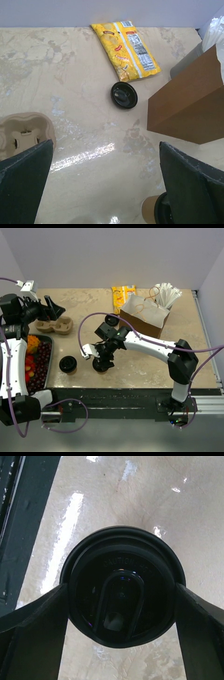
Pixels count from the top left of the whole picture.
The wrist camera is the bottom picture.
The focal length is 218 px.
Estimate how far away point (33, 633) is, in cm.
8.6
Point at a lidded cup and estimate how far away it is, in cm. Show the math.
Pixel: (119, 565)
Endpoints: (109, 527), (138, 645)
Size in pixels = sqrt((138 - 109)^2 + (645 - 527)^2) = 122 px
True size ≈ 8.3 cm
Depth = focal length * true size / size in pixels = 218 * 8.3 / 122 = 14.8 cm
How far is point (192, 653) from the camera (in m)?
0.107
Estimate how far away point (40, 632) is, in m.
0.093
